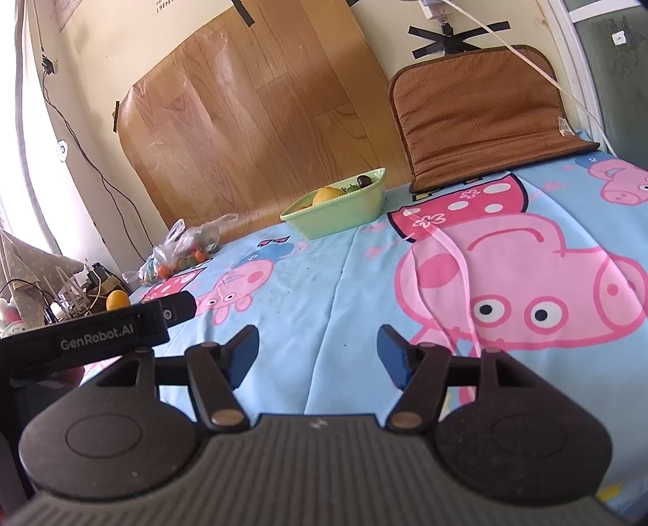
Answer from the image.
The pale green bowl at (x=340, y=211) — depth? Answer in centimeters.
42.8 cm

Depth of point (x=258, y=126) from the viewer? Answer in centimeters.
62.5 cm

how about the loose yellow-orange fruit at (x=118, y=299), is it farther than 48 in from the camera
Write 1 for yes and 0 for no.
0

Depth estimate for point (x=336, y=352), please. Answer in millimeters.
226 mm

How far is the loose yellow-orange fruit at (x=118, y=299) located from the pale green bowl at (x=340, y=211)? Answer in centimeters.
52.9 cm

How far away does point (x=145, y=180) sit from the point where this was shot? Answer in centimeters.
79.7 cm

